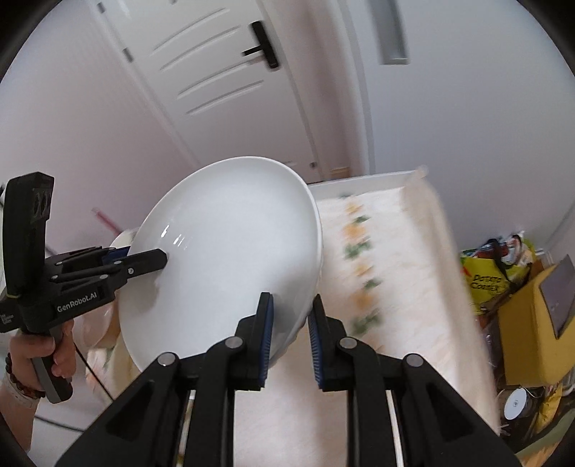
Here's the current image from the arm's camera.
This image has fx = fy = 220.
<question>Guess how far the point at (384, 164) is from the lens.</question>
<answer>Approximately 0.380 m</answer>
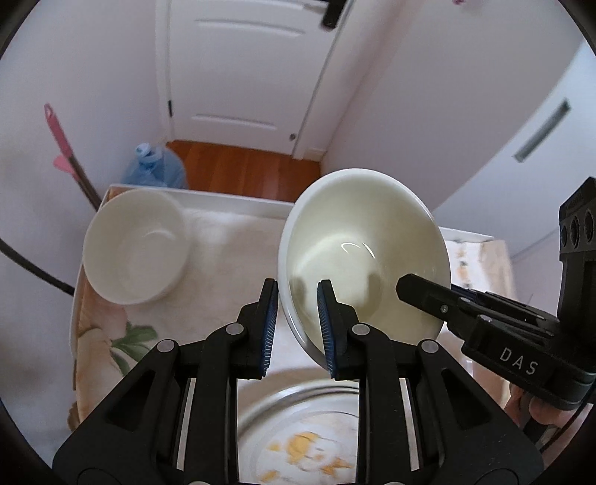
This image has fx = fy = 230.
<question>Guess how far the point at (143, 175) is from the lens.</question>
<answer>Approximately 0.586 m</answer>
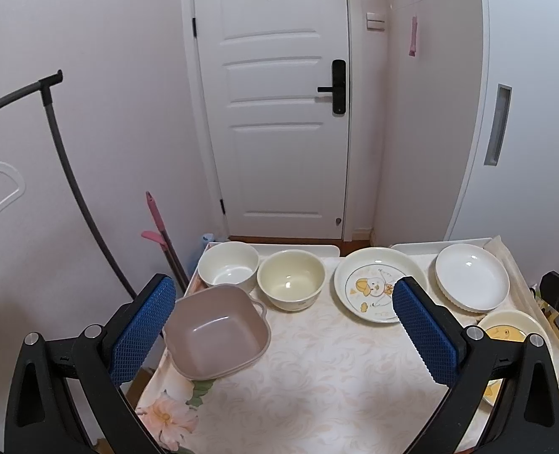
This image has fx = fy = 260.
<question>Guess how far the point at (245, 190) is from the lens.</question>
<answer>Approximately 1.435 m</answer>
